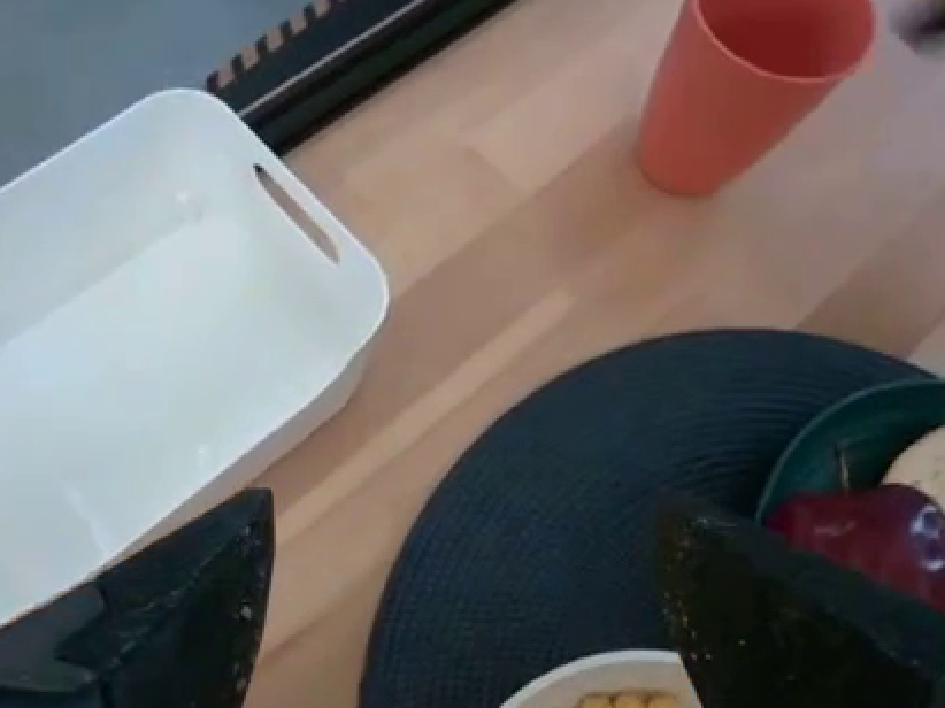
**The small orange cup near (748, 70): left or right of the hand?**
right

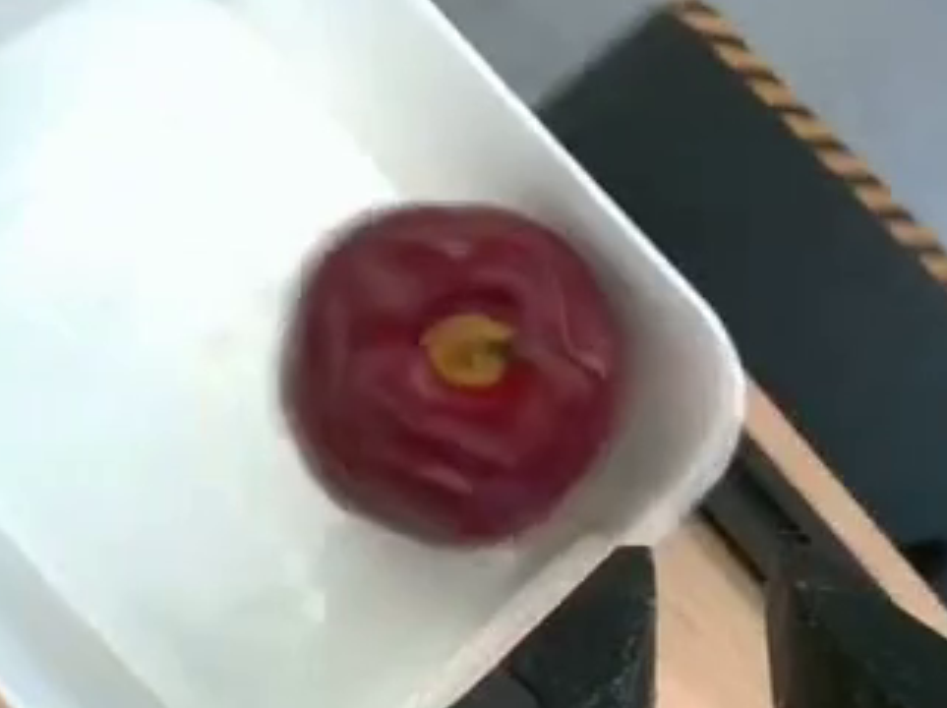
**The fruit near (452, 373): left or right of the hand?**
left

